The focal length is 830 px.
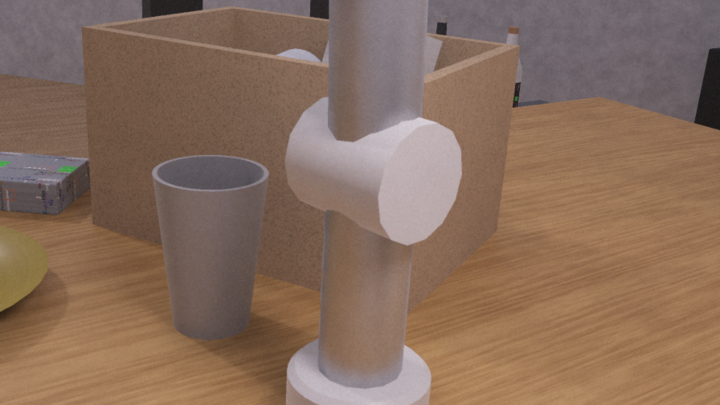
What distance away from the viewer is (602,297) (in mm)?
645

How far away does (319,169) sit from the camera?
40.9 cm

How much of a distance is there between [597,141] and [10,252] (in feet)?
2.424

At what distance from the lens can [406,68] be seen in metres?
0.387

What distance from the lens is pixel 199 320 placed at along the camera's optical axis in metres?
0.544

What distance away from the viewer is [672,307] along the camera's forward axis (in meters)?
0.637

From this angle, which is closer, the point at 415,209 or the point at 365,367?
the point at 415,209

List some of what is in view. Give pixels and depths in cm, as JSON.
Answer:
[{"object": "box", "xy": [41, 182], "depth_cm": 72.9}, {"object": "cup", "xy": [210, 240], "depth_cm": 51.8}]

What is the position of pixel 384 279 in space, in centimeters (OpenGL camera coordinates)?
(1.2, -3.9, -42.4)

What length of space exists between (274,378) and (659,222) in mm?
463

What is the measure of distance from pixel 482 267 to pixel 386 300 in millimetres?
271

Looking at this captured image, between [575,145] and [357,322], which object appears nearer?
[357,322]

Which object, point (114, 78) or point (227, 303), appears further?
point (114, 78)

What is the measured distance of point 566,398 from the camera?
510 mm

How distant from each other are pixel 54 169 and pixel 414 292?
37.0cm

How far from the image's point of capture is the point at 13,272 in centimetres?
60.1

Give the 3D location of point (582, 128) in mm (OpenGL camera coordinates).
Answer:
(306, 102, -1142)

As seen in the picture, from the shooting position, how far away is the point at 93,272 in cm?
63.5
